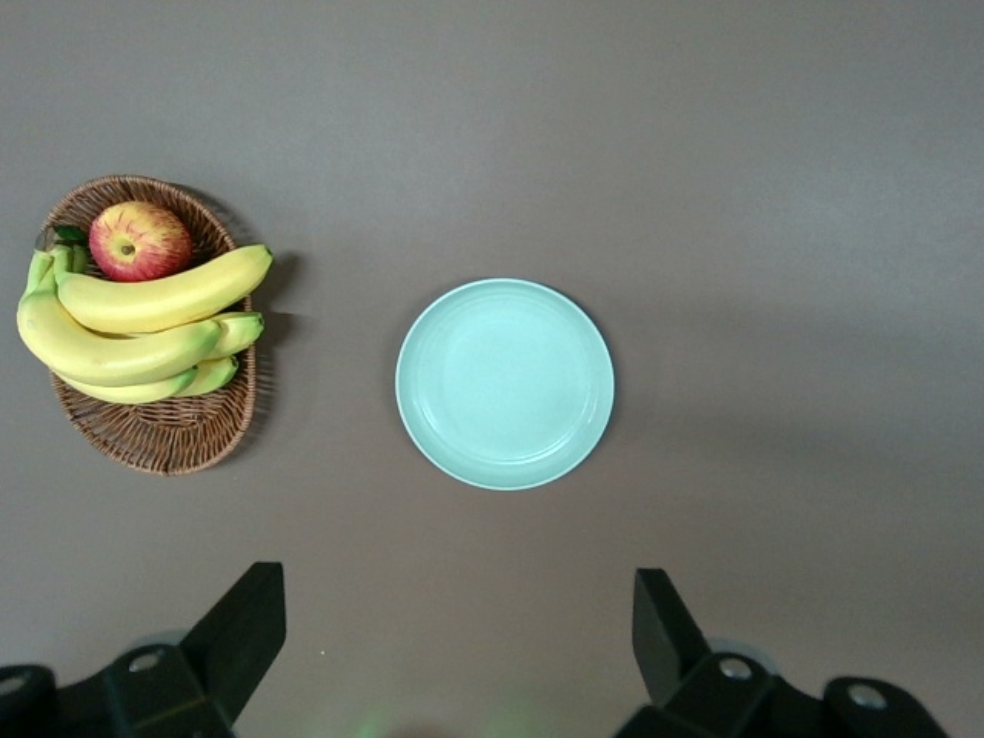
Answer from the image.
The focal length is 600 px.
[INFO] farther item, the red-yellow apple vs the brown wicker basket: the brown wicker basket
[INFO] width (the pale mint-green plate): 19.8 cm
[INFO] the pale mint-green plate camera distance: 55.9 cm
